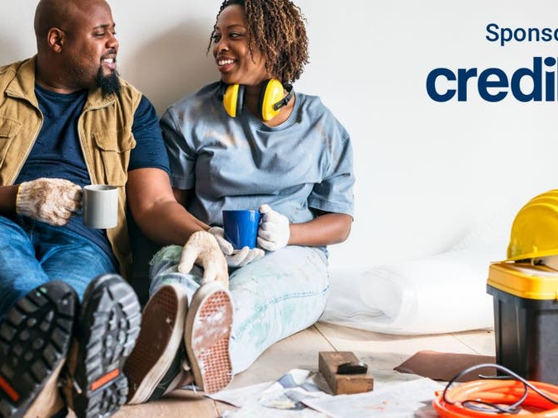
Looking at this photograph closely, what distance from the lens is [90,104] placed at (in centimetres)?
232

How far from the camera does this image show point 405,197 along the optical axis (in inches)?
113

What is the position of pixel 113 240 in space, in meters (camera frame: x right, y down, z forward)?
(-0.48, 0.09, 2.29)

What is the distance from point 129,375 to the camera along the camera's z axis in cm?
166

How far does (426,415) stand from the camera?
1.66 metres

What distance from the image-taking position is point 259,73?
2467mm

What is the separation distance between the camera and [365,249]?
286 cm

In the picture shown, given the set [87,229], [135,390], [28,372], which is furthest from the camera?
[87,229]

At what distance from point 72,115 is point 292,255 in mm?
769

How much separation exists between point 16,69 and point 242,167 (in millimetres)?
739

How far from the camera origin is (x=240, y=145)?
244cm

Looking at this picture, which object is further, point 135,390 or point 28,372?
point 135,390

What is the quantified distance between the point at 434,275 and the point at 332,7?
996mm

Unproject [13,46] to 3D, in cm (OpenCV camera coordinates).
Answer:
(-88, -54, 259)

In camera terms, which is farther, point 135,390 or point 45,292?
point 135,390

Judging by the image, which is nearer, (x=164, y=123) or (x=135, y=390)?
(x=135, y=390)

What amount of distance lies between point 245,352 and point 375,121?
117 centimetres

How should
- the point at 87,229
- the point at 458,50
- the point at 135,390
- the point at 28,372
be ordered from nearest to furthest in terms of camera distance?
the point at 28,372 < the point at 135,390 < the point at 87,229 < the point at 458,50

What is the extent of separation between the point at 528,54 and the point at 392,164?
0.65 metres

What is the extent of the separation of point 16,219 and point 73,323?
0.88 meters

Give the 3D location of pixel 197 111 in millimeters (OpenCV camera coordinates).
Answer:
(-258, -311, 2495)

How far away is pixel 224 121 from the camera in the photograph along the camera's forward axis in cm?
247

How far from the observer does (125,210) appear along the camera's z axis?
236 cm
